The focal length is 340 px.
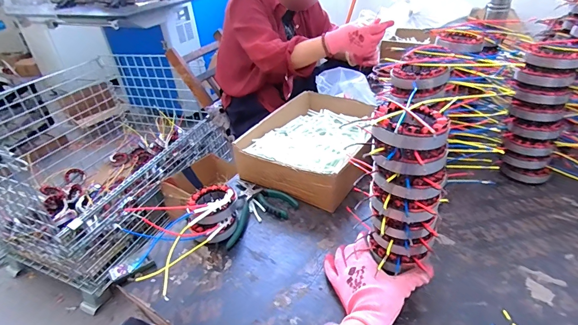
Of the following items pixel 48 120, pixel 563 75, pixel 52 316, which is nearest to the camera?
pixel 563 75

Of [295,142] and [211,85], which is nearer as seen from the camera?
[295,142]

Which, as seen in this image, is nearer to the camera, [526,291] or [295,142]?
[526,291]

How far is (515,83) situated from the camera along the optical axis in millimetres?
631

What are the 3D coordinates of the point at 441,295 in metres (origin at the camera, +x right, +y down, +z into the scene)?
(0.218, 0.190, 0.480)

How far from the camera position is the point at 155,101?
5.279 feet

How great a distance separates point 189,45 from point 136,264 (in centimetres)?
167.2

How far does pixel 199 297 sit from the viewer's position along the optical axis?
507mm

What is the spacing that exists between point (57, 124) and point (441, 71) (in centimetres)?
173.1

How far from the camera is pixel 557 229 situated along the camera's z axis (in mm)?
570

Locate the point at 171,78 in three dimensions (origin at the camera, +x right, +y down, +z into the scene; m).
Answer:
(-0.534, -0.382, 1.534)

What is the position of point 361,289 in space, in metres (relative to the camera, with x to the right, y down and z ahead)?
(0.095, 0.166, 0.440)

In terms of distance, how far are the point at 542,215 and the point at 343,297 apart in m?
0.41

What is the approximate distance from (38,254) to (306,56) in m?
1.13

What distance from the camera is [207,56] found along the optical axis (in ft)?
4.74

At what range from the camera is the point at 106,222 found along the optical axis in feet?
3.53

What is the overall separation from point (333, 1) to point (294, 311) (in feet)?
6.37

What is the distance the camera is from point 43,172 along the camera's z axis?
1480 mm

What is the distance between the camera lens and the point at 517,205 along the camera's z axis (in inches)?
24.58

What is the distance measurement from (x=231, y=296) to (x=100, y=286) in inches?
32.25

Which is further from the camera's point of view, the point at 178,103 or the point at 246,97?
the point at 178,103

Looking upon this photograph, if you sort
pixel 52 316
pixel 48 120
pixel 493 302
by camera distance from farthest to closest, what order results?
pixel 48 120 → pixel 52 316 → pixel 493 302

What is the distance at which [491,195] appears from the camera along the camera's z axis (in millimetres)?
646
